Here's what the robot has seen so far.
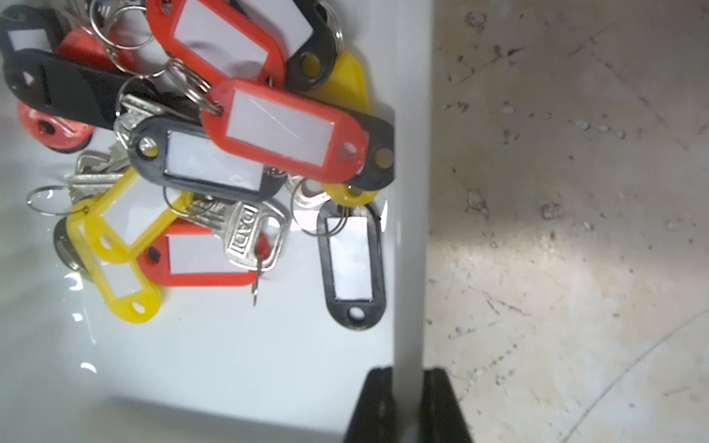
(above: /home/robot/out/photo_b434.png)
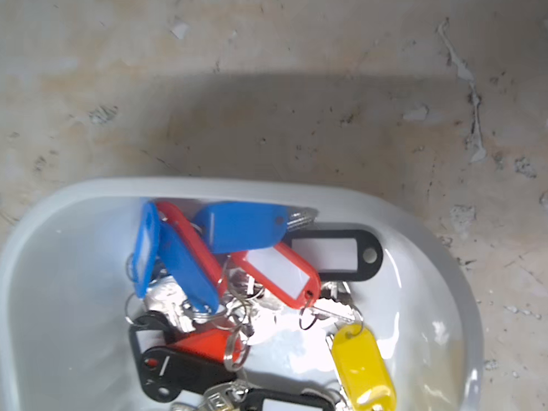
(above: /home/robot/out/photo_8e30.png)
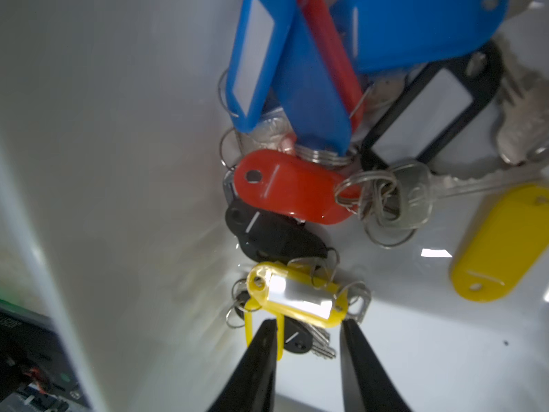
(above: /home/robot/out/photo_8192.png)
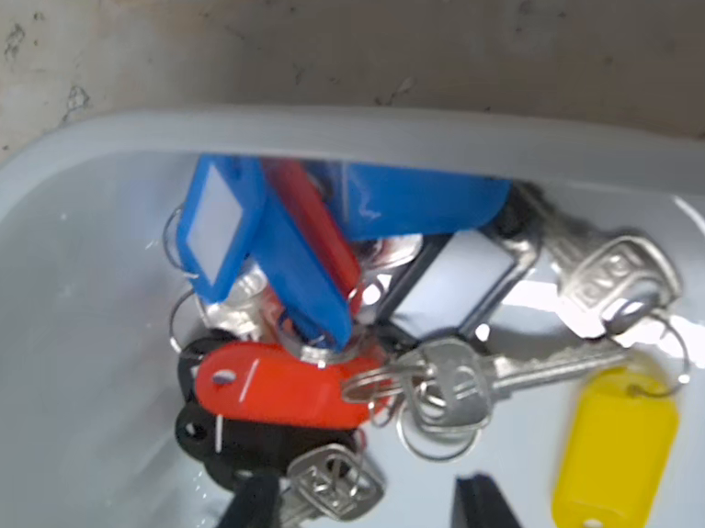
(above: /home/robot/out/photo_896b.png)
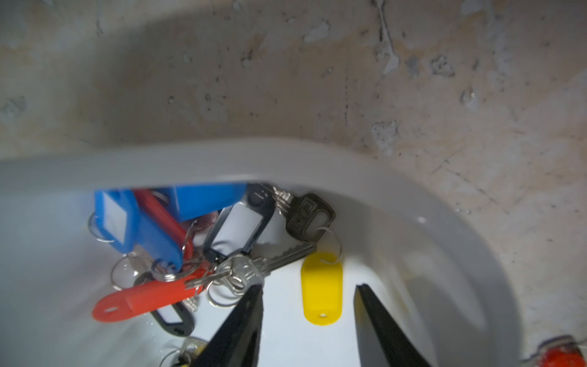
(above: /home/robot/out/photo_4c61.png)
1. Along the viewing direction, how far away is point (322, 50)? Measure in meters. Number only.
0.083
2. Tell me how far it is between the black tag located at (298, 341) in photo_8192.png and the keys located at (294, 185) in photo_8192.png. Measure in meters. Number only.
0.088
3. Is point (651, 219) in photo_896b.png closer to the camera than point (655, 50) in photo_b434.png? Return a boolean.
false
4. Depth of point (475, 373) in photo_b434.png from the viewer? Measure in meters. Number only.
0.158
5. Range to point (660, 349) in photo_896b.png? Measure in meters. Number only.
0.146
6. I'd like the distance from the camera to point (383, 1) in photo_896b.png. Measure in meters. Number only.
0.132
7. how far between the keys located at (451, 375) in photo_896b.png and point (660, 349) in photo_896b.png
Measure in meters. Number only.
0.047
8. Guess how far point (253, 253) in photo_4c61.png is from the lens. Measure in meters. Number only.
0.111
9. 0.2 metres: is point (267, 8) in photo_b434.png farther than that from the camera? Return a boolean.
false
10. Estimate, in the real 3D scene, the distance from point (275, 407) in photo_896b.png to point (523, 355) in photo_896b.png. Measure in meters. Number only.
0.061
